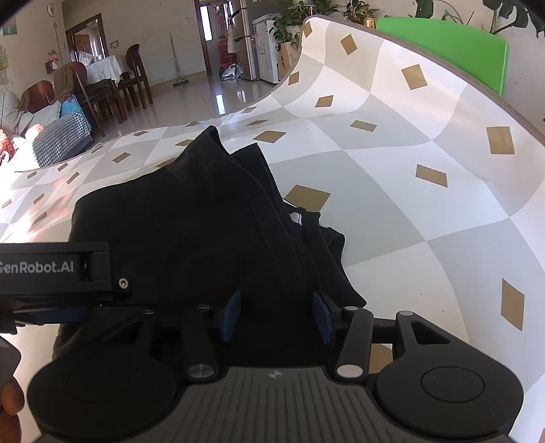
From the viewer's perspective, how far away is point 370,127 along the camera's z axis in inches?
15.96

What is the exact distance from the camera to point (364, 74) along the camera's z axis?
0.440 meters

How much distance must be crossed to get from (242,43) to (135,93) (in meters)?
1.471

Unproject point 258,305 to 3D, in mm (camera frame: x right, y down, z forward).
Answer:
(-9, 39, 140)

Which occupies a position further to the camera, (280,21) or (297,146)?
(280,21)

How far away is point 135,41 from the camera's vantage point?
299.0 cm

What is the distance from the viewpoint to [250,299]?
0.465ft

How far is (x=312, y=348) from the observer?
0.421 ft

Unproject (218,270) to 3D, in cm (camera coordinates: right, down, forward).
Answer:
(-3.5, 2.1, 15.5)

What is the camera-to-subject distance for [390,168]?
292 millimetres

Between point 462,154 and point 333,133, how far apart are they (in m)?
0.218

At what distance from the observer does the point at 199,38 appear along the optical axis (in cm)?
341.2

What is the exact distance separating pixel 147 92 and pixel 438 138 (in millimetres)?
3232

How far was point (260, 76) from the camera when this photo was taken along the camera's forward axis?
2.458 m

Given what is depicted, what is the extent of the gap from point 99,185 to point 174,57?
461.9 cm

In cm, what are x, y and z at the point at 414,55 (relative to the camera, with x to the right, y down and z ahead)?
(24.9, -32.3, 31.3)

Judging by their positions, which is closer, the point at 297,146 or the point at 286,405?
the point at 286,405

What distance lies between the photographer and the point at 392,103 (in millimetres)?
410

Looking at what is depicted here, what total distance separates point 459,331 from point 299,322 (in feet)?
0.435

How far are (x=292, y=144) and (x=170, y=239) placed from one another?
0.258 m

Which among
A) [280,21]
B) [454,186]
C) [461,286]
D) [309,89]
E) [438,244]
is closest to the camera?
[461,286]

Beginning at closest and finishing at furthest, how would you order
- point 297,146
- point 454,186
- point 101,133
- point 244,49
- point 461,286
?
point 461,286 < point 454,186 < point 297,146 < point 101,133 < point 244,49

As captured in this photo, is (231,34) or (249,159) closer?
(249,159)
